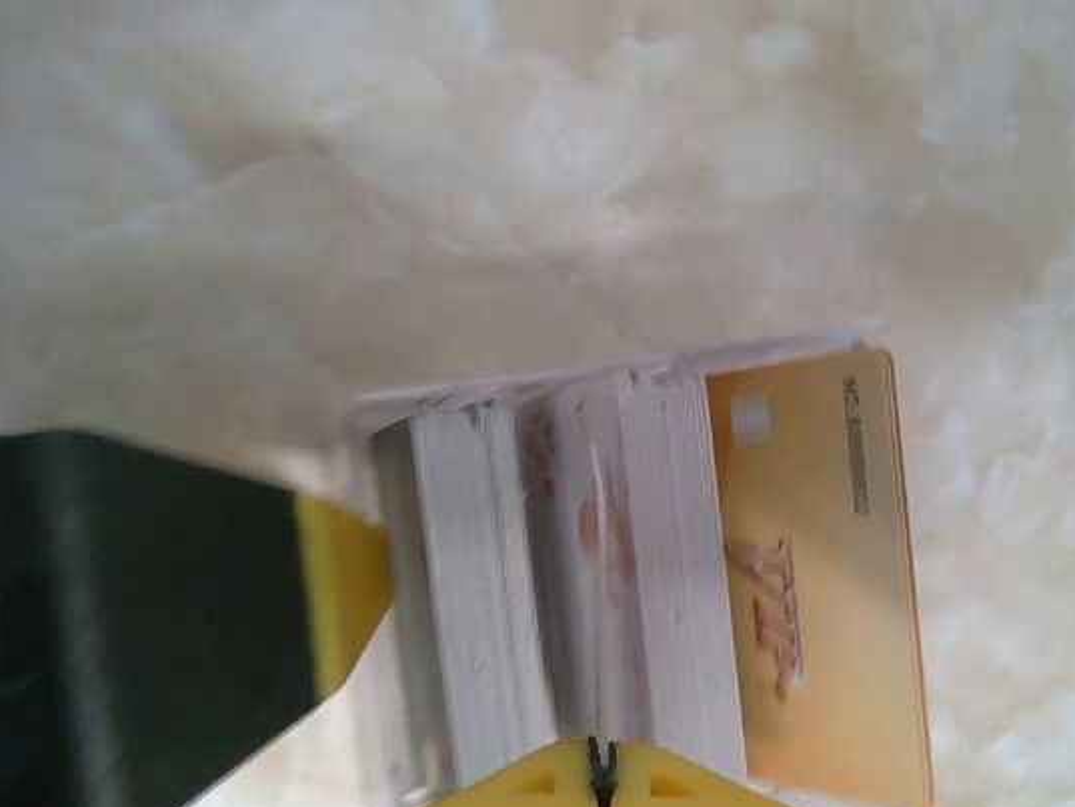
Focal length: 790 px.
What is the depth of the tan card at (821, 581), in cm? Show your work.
Physical size ≈ 8.4 cm
Opposite edges: (799, 360), (843, 798)
Size in pixels = sqrt((843 - 799)^2 + (798 - 360)^2) = 440 px
Distance from the camera = focal length * physical size / size in pixels = 790 * 8.4 / 440 = 15.1 cm
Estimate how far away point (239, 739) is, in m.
0.119
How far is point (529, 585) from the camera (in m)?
0.150
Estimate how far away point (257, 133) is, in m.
0.197
